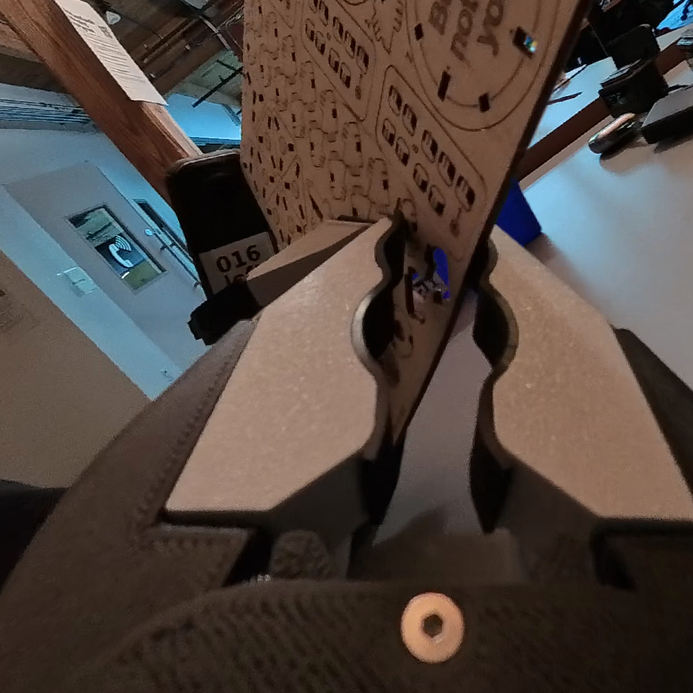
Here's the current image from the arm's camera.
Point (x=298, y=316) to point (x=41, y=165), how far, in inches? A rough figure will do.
221 in.
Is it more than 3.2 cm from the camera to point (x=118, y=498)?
Yes.
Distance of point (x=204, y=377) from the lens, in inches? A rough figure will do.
4 in.
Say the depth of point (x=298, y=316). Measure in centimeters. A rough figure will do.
10 cm.
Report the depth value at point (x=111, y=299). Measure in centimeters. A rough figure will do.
469 cm.
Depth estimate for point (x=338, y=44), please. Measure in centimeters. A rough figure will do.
15 cm.
